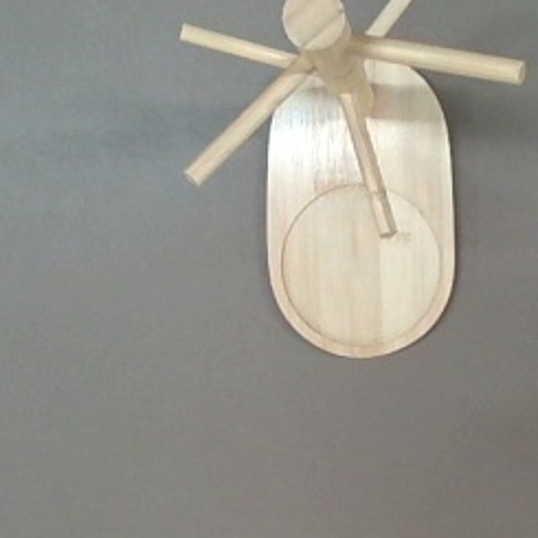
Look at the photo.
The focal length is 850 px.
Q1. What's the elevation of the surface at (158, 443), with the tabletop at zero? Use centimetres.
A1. approx. 0.0 cm

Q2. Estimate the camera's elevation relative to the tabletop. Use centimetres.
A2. approx. 63.7 cm

